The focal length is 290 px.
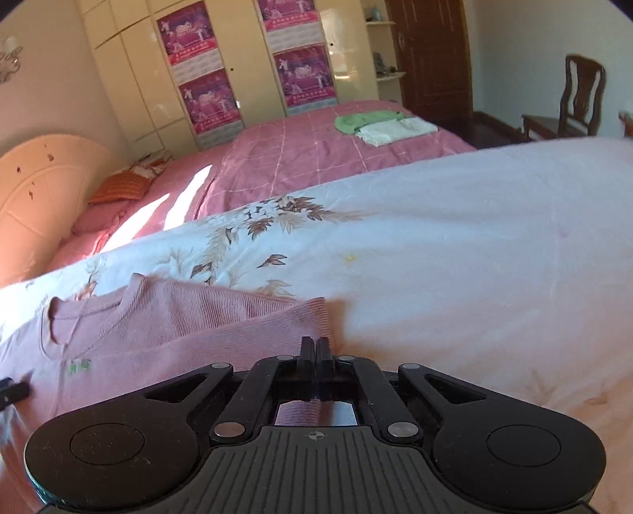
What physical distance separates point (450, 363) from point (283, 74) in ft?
7.537

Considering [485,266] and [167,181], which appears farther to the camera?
[167,181]

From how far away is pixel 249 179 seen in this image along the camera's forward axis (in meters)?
0.981

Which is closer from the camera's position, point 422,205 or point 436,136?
point 422,205

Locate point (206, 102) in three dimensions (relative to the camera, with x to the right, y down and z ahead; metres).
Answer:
(-0.861, -1.316, 1.877)

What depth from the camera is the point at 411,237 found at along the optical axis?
0.215 m

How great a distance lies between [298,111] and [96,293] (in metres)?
2.184

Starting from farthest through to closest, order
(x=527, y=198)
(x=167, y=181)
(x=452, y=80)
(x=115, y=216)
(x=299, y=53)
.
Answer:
(x=452, y=80) > (x=299, y=53) > (x=167, y=181) > (x=115, y=216) > (x=527, y=198)

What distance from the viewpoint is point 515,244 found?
18.5 centimetres

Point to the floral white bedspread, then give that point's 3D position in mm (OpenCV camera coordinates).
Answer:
[455,245], at (100, -20, 199)

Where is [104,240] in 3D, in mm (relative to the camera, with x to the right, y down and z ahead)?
(-996, -153, 1104)

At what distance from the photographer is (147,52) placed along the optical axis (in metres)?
1.470

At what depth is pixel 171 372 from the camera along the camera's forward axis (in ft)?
0.565

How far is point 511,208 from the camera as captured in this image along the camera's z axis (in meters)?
0.212

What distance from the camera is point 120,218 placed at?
1.252 metres

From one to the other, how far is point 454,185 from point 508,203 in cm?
5.6

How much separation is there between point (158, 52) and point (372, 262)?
243.5 centimetres

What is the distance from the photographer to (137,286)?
243 millimetres
